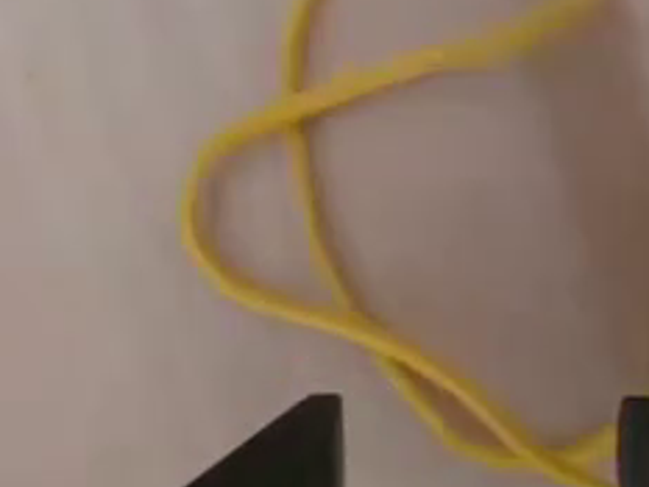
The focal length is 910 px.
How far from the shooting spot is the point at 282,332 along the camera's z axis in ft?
0.444

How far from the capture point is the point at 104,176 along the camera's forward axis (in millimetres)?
141

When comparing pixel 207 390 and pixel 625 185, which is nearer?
pixel 625 185

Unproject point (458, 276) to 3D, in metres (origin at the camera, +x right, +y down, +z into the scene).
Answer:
(0.019, 0.005, 0.125)

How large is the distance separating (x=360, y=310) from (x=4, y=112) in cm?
6.3

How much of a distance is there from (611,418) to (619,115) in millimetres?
42

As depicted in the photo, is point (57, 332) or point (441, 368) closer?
point (441, 368)

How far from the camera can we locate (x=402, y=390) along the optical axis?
130 millimetres

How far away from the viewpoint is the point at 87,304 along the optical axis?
0.145m

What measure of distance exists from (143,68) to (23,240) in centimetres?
3.5

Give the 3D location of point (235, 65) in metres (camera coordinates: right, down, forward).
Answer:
(-0.012, -0.025, 0.131)

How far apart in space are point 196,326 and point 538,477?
5.6 cm

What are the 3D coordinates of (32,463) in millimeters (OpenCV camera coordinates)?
(-49, 37, 154)

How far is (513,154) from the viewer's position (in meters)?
0.120

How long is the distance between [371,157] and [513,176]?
0.020 metres

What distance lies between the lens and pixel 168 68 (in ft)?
0.442

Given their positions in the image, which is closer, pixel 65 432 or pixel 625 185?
pixel 625 185

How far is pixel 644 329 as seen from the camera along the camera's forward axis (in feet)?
0.388

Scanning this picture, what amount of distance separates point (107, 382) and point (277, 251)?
0.122ft

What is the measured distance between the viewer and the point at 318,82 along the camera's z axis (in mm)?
127

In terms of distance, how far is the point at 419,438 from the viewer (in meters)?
0.131
